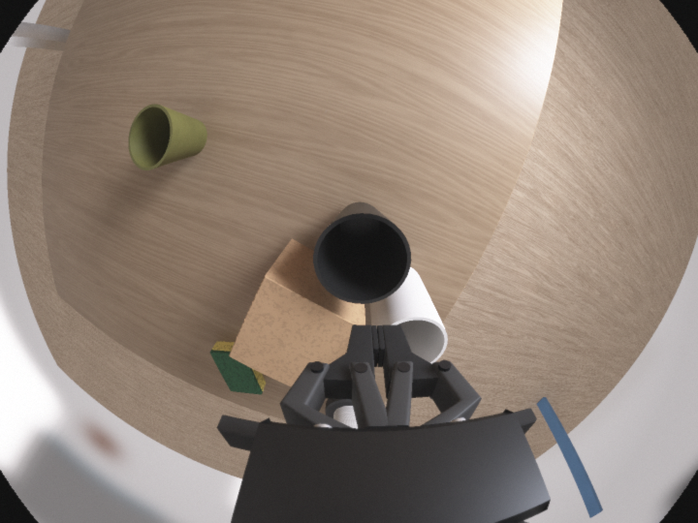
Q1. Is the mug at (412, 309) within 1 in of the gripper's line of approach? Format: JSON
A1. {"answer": false}

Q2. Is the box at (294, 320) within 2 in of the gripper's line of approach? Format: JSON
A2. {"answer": false}

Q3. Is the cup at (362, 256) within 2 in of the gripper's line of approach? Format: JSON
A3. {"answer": true}

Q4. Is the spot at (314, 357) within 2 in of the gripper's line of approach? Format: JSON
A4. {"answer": false}

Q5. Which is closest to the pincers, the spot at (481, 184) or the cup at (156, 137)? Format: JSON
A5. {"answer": "spot at (481, 184)"}

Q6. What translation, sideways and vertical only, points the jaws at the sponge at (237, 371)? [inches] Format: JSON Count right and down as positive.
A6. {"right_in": -7.5, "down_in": 8.6}

